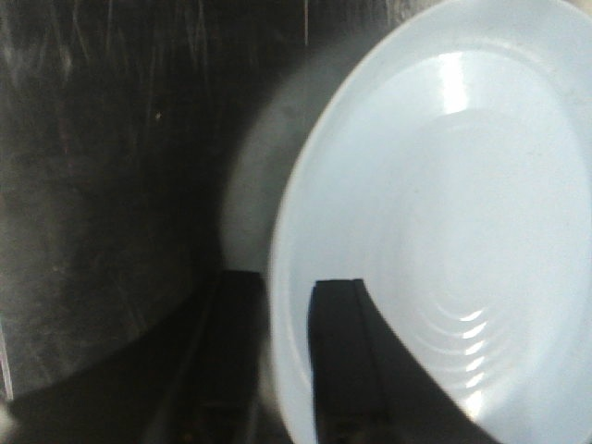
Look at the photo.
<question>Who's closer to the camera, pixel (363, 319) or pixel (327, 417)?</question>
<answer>Closer: pixel (327, 417)</answer>
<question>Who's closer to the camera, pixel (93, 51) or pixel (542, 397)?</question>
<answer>Pixel (93, 51) is in front.</answer>
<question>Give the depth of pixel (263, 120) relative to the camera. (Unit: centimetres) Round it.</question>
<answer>13 cm.</answer>
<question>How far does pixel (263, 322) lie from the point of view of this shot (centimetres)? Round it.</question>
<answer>It's roughly 10 cm from the lens.</answer>
